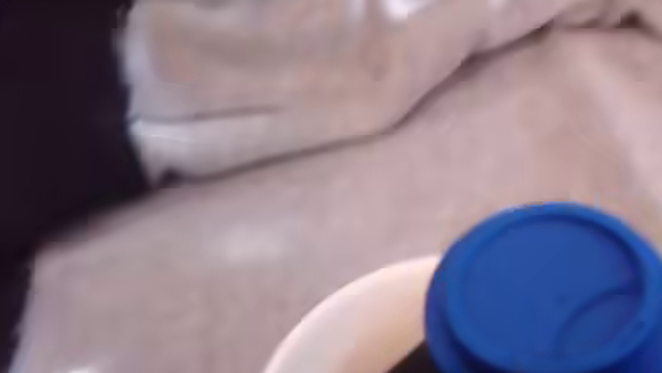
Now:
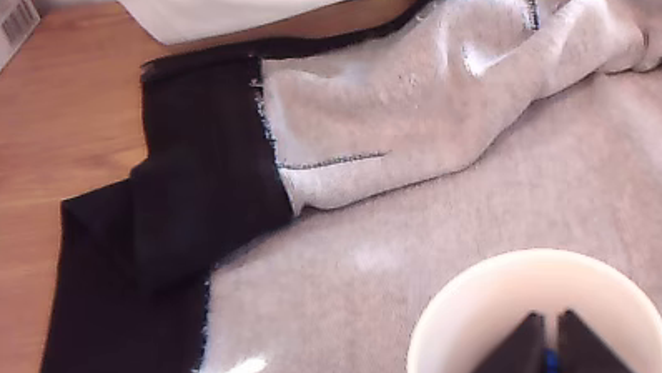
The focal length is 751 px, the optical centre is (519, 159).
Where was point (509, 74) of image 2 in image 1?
[441, 19]
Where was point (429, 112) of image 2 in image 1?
[340, 61]
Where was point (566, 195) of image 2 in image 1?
[506, 174]
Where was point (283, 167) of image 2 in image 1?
[140, 122]
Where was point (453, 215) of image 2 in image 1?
[360, 193]
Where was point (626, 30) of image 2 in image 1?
out of view
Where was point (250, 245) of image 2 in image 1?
[87, 221]
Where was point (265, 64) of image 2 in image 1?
out of view
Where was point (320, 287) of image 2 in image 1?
[174, 281]
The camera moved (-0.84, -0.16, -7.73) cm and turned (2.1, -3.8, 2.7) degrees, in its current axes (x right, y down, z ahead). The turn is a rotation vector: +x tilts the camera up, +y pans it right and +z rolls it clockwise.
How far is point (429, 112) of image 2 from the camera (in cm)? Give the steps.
In image 1: (340, 61)
Lens distortion: small
Corrected for the turn = (340, 61) rotated by (-2.1, 3.8, -2.7) degrees = (389, 97)
Disparity in x = 389 - 429 = -40 px
Pixels from centre = 389 - 519 = -130 px
Depth = (focal length * move right - pixels from centre * move ahead) / disparity = (751 * (-0.84) - (-130) * (-7.73)) / (-40) = (-630.84 - 1004.9) / (-40) = -1635.74 / (-40) = 40.9 cm
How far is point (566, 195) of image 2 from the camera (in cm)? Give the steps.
In image 1: (506, 174)
Lens distortion: small
Corrected for the turn = (506, 174) rotated by (-2.1, 3.8, -2.7) degrees = (557, 201)
Disparity in x = 557 - 566 = -9 px, too small to triangulate
Depth: about 38.3 cm
